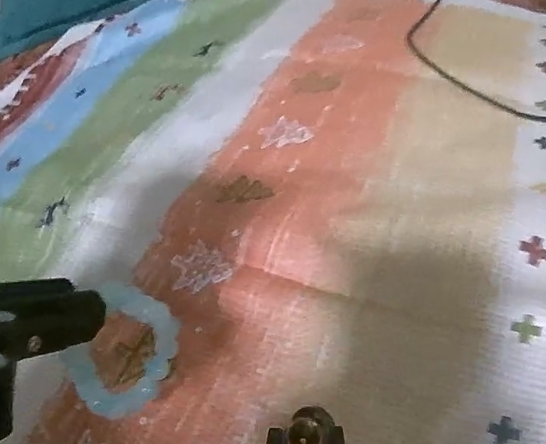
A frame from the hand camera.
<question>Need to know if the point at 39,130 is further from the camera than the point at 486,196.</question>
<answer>Yes</answer>
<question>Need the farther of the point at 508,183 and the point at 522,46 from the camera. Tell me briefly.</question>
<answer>The point at 522,46, I'd say.</answer>
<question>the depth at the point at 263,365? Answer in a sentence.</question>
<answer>It's roughly 23.3 centimetres from the lens.</answer>
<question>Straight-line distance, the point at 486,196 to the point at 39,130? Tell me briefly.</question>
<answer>About 42.6 centimetres.</answer>
